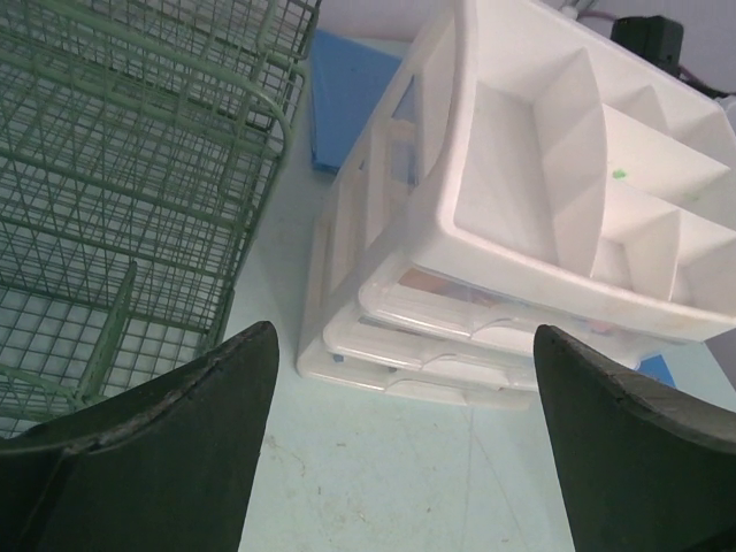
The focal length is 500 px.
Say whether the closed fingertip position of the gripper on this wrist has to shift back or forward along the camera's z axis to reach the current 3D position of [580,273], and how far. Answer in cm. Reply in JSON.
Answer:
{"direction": "forward", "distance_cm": 11.2}

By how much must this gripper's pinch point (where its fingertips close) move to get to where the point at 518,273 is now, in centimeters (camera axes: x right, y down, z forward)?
(6.6, -2.0, 9.8)

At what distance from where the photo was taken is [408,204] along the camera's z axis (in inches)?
9.91

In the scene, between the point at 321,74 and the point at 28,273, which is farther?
the point at 321,74

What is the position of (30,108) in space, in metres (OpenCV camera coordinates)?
(-0.271, -0.135, 0.419)

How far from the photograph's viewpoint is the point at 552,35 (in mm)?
303

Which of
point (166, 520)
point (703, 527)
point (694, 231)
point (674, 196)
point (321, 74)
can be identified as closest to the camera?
point (703, 527)

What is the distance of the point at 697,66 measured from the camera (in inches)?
24.98

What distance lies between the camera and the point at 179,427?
91 mm

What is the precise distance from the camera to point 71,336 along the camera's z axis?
0.355m

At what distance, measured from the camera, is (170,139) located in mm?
453

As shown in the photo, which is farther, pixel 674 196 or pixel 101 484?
pixel 674 196

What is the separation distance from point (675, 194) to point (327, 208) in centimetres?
28.2

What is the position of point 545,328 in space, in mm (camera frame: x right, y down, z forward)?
(50, 15, 135)

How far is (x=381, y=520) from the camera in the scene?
37.7 cm

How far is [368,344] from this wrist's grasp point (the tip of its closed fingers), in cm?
20.8

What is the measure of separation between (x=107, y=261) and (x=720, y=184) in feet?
1.449

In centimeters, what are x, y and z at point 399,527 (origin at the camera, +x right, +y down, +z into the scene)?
(2.5, 19.5, 38.0)

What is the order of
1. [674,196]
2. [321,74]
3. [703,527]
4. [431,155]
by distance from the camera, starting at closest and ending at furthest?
[703,527]
[431,155]
[674,196]
[321,74]

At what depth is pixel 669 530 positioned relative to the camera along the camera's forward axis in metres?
0.069

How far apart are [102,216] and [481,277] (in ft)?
0.990

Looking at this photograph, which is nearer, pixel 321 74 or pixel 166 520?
pixel 166 520

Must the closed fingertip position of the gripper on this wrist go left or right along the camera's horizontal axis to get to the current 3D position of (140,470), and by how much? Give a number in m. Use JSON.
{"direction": "left", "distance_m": 0.046}

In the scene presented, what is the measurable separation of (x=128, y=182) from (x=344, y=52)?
31.8 cm

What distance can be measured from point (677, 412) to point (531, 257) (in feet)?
0.569

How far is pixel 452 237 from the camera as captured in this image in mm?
227

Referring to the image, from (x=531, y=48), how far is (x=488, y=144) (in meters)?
0.073
